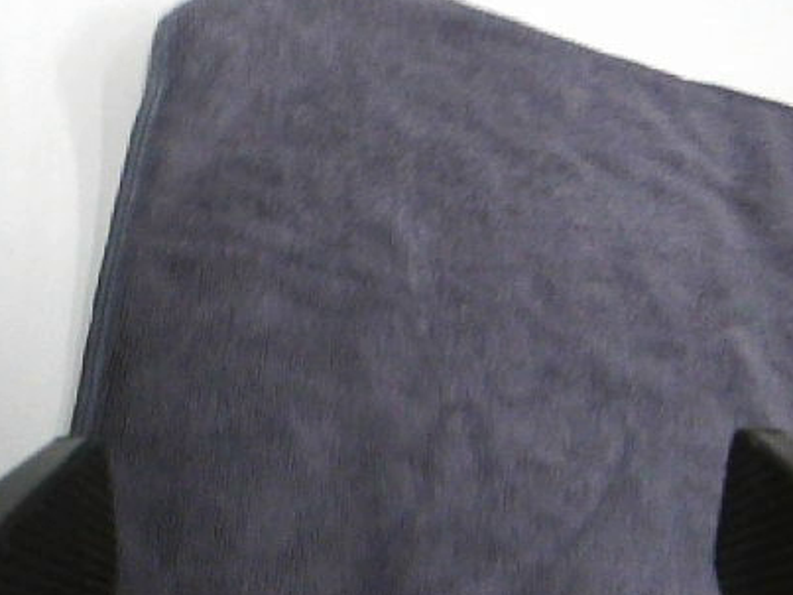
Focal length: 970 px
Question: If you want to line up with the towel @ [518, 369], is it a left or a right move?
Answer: right

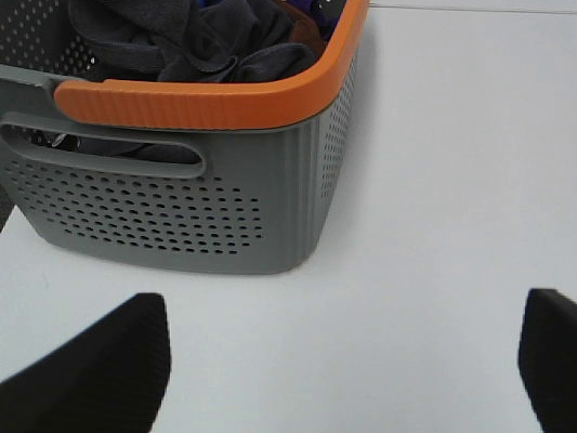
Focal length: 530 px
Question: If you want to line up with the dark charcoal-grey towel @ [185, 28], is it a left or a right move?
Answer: left

